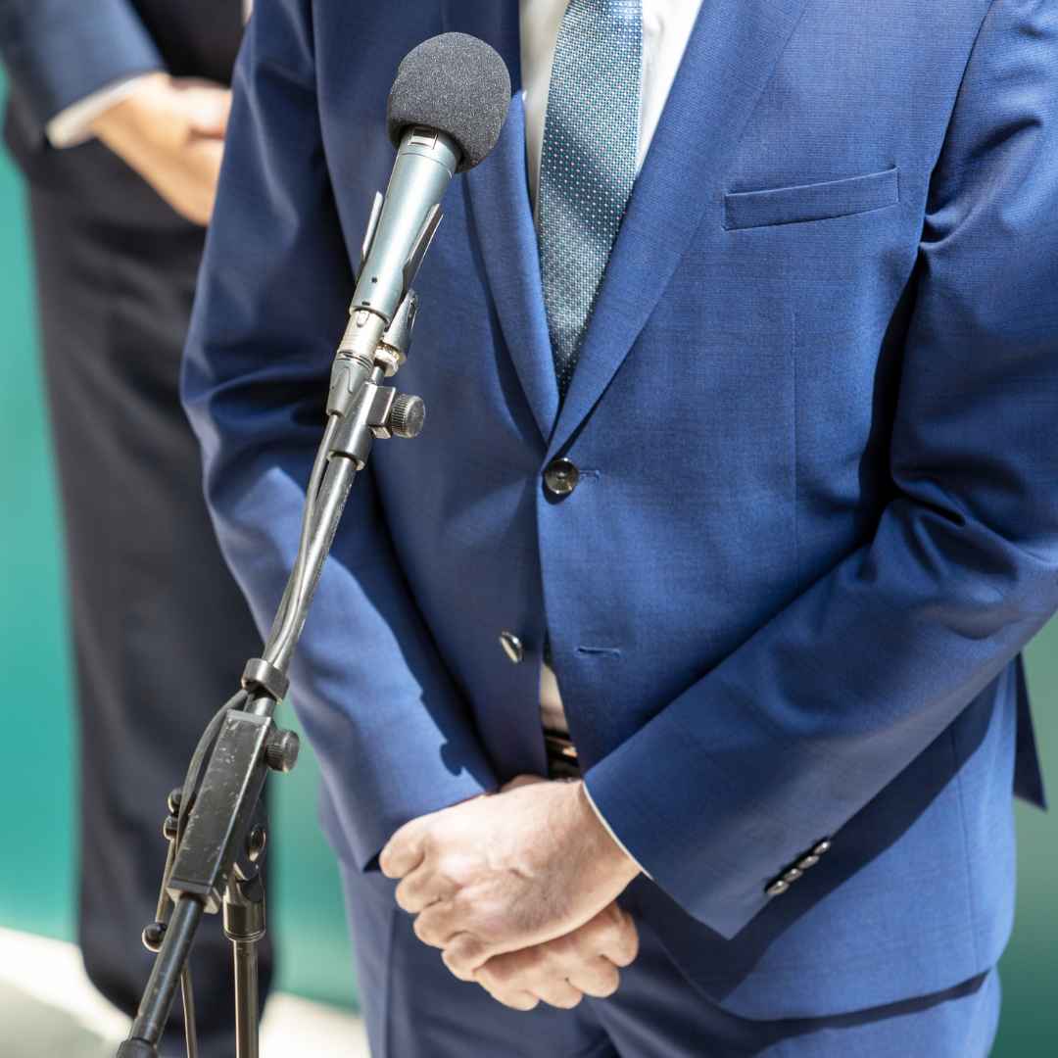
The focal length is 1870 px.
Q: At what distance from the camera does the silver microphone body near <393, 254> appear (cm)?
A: 91.7 centimetres
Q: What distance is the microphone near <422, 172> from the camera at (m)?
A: 0.941 metres
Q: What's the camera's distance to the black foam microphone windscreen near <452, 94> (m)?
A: 0.943 metres
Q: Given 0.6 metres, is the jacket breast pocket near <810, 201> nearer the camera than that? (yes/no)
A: no
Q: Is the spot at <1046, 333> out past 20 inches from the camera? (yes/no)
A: yes
